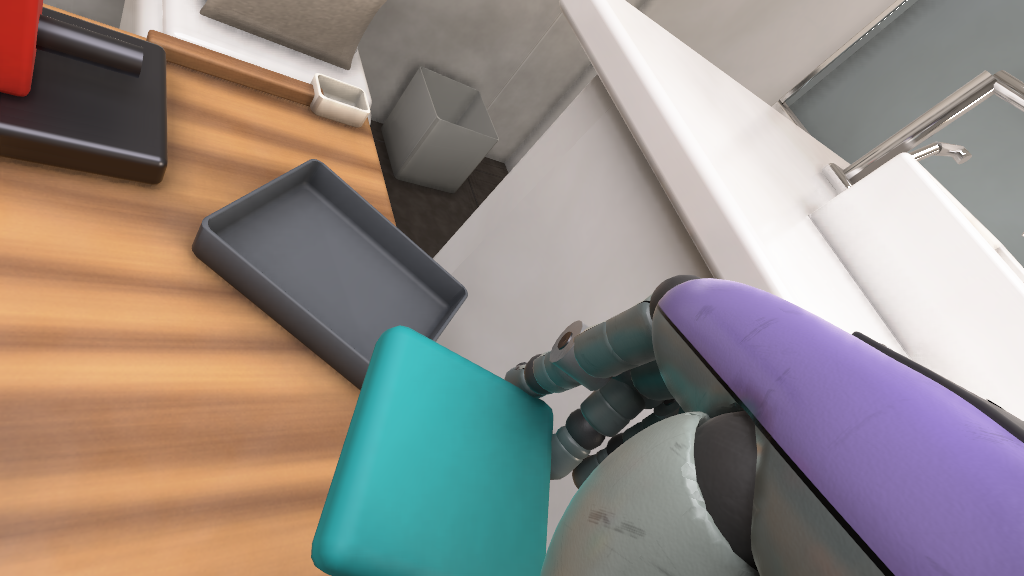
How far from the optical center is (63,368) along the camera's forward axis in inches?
10.68

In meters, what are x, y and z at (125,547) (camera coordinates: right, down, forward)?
(-0.175, 0.118, 0.248)

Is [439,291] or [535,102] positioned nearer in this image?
[439,291]

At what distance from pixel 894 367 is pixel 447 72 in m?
1.946

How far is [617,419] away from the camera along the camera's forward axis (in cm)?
17.7

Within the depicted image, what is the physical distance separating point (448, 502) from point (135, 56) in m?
0.347

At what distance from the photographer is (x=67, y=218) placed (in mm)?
313

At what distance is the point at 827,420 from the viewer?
0.219 ft

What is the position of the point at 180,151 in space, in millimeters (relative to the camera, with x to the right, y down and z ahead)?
(-233, -96, 385)

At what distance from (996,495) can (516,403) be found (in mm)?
138

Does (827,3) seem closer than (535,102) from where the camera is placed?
Yes

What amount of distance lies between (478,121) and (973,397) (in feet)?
6.372

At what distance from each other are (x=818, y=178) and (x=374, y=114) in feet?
4.921

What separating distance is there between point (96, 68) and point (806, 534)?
449 mm

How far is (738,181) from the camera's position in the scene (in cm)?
51.9

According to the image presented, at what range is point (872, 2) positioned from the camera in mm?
1334

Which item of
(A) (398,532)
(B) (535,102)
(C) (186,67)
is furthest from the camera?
(B) (535,102)

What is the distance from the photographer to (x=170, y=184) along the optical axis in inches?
14.39

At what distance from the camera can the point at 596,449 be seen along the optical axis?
1.919 feet

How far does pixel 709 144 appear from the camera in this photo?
1.740ft

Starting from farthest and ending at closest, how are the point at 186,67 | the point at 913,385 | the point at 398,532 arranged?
the point at 186,67 → the point at 398,532 → the point at 913,385

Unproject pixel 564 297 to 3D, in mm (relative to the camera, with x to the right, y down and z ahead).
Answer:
(61, 11, 640)

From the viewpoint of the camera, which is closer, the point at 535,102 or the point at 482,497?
the point at 482,497
